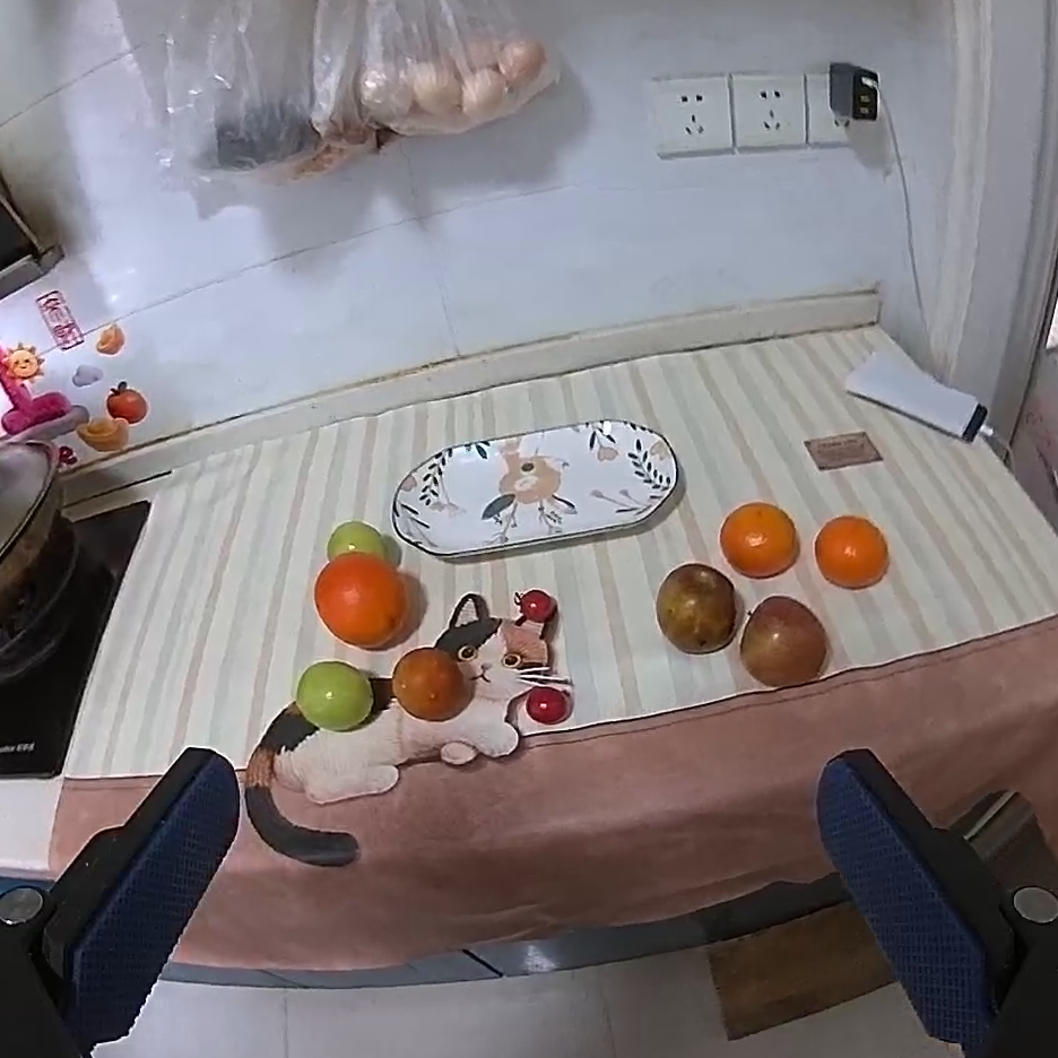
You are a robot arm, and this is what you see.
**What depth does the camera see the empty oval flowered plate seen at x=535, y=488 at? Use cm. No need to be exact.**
69 cm

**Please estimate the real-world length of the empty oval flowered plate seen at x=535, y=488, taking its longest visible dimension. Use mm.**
281 mm

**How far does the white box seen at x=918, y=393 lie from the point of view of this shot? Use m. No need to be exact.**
0.68 m

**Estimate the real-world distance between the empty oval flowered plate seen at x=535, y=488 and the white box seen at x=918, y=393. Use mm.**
444 mm

